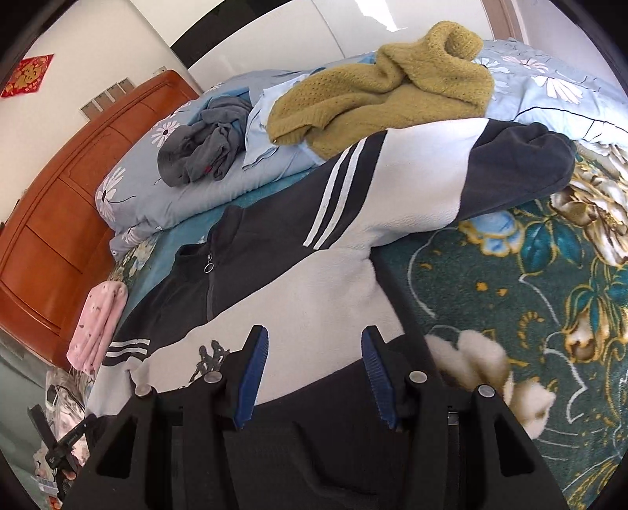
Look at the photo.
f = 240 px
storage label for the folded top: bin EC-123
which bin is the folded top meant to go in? it should go in bin EC-123.
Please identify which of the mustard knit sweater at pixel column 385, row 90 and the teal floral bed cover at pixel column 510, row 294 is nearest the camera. teal floral bed cover
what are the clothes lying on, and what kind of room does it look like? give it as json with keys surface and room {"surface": "bed", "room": "bedroom"}
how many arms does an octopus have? an octopus has eight arms.
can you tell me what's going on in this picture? a gripper with two blue-tipped fingers is held over a black and white zip-neck top laid out on a bed, with other clothes and bedding around it.
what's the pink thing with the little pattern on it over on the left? a folded pink cloth
